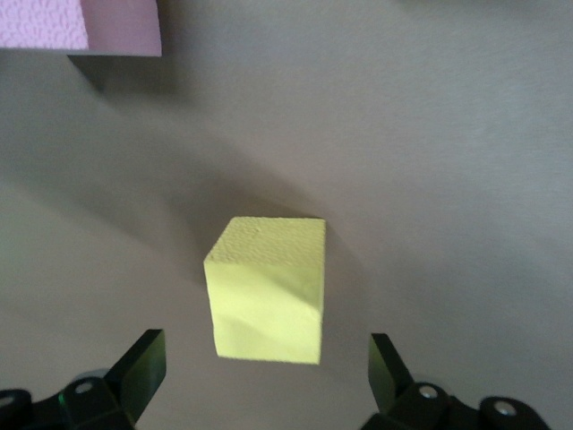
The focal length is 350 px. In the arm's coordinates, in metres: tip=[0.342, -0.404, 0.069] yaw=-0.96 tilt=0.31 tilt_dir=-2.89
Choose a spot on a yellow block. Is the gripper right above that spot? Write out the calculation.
Yellow block: at (266, 288)
Where the gripper would land: (273, 324)
Offset right in the image ≈ -0.002 m
Offset up in the image ≈ 0.021 m
Image right, in the arm's axes = (cos(yaw), sin(yaw)) = (cos(-0.96), sin(-0.96)) = (0.574, -0.819)
Image up, in the arm's axes = (-sin(yaw), cos(yaw)) = (0.819, 0.574)
Move = offset right × image right + offset up × image up = -0.002 × (0.574, -0.819) + 0.021 × (0.819, 0.574) = (0.016, 0.014) m
New position = tip + move = (0.342, -0.404) + (0.016, 0.014) = (0.358, -0.390) m
Distance to move = √(0.016² + 0.014²) = 0.021 m
Lined up (within 0.02 m)? 0.021 ≥ 0.02, so no
